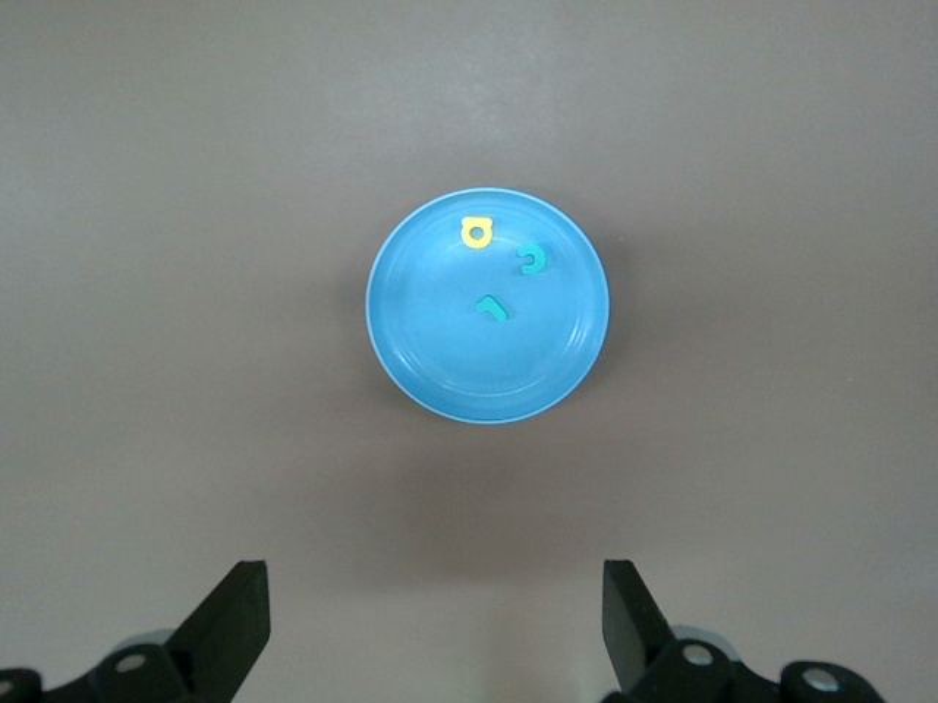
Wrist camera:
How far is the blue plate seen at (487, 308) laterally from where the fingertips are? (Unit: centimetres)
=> 2.1 centimetres to the right to line up with the blue plate seen at (487, 308).
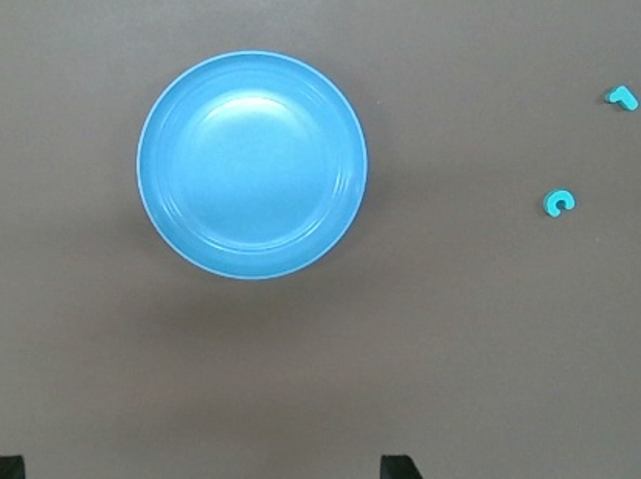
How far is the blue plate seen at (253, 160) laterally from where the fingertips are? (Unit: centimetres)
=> 2.0 centimetres to the right to line up with the blue plate seen at (253, 160).
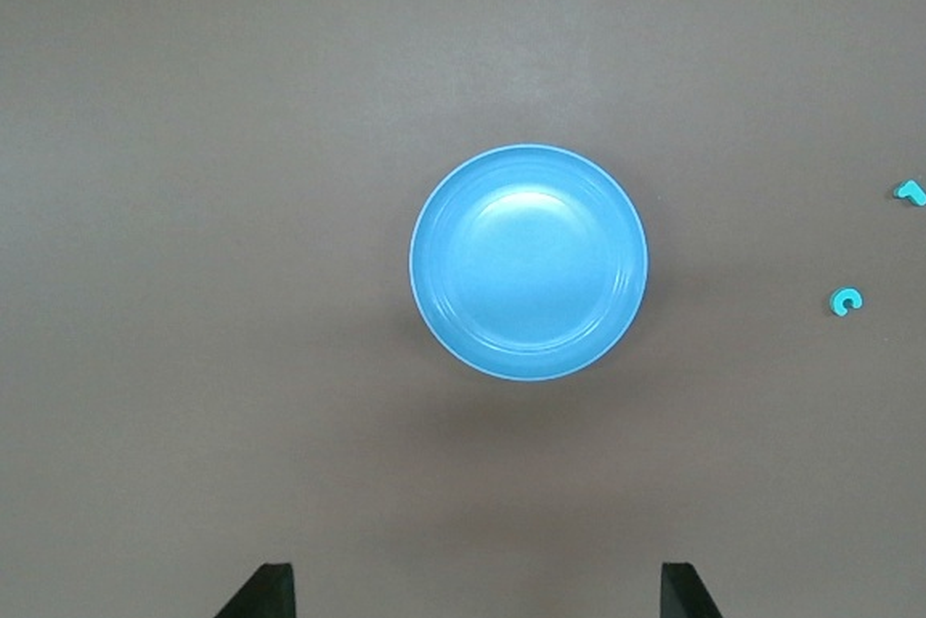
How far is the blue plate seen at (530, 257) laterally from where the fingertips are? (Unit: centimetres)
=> 2.0 centimetres to the right to line up with the blue plate seen at (530, 257).
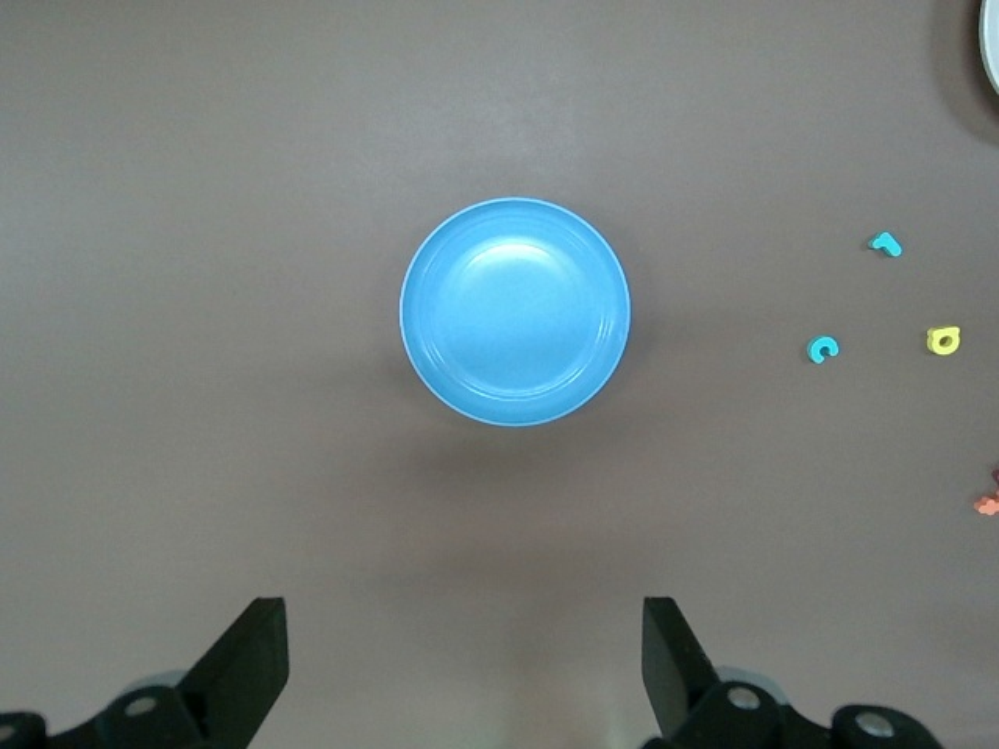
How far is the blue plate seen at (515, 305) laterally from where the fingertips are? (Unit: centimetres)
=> 2.0 centimetres to the right to line up with the blue plate seen at (515, 305).
